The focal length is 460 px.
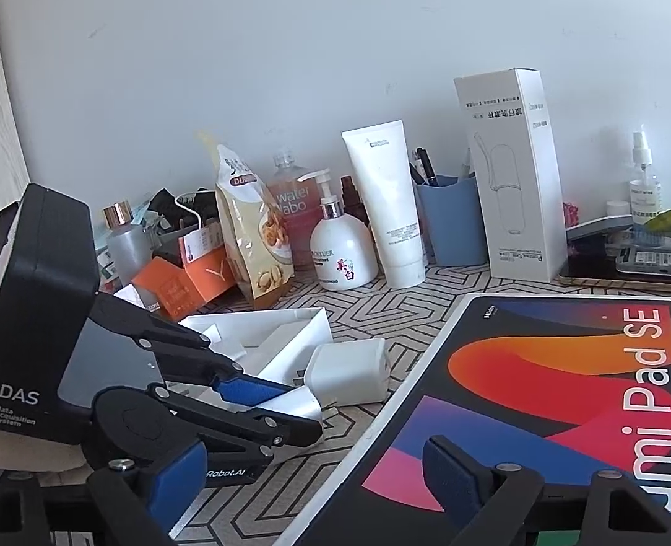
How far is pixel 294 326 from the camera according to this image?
40.7 cm

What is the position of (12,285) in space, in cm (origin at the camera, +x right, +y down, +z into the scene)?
(-9.8, 0.0, 11.6)

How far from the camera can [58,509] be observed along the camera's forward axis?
0.234 feet

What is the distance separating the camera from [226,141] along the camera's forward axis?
0.73 meters

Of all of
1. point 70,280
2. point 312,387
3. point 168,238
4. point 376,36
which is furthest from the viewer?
point 168,238

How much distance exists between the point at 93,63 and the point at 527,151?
872 millimetres

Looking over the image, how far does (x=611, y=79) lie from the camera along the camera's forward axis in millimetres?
426

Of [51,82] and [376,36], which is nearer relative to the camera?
[376,36]

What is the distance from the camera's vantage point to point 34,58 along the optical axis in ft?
3.00

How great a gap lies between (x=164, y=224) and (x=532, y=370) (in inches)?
25.73

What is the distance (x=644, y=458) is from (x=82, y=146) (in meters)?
1.11

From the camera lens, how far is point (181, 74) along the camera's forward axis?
72.4 cm

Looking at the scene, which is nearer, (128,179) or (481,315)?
(481,315)

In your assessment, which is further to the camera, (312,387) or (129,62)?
(129,62)

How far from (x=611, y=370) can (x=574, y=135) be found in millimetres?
363

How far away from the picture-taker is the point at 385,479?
18.5 centimetres

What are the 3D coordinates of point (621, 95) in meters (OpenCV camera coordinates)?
(0.324, -0.215, 0.426)

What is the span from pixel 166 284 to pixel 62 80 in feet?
2.33

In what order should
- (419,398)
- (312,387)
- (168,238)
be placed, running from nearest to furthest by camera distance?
(419,398), (312,387), (168,238)

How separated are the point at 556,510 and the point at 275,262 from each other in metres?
0.50

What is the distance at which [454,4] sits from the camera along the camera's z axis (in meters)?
0.49

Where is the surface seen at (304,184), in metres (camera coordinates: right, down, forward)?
(-0.041, -0.121, 0.624)

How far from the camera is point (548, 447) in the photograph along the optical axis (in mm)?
177
